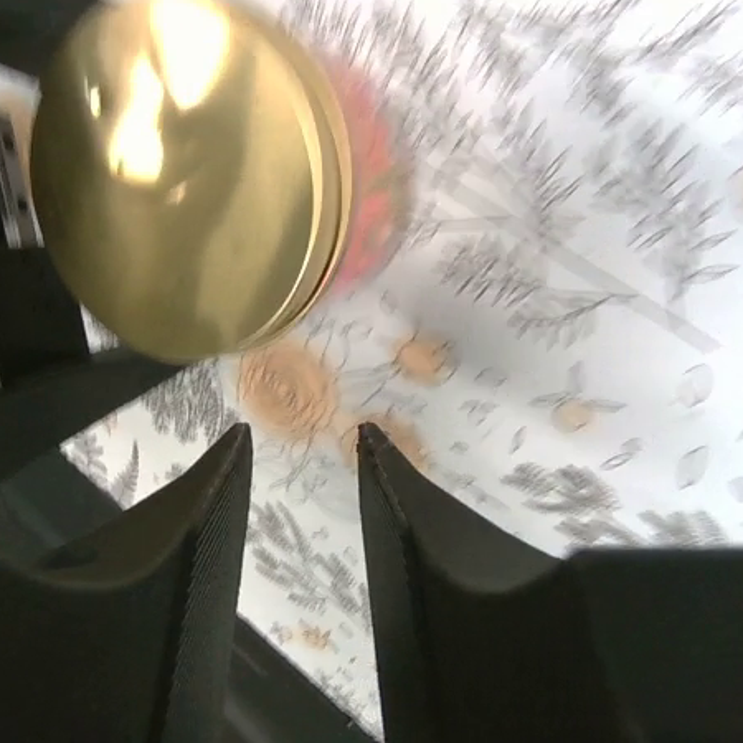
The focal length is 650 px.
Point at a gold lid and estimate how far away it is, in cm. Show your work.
Pixel: (185, 169)
Opposite edges: (123, 2), (245, 348)
Size in the image = √((245 - 123)² + (348 - 2)²) = 367 px
True size ≈ 7.9 cm
Distance = focal length × true size / size in the image = 650 × 7.9 / 367 = 14.0 cm
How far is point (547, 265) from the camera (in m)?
0.18
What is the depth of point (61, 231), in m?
0.16
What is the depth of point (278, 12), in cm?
19.4
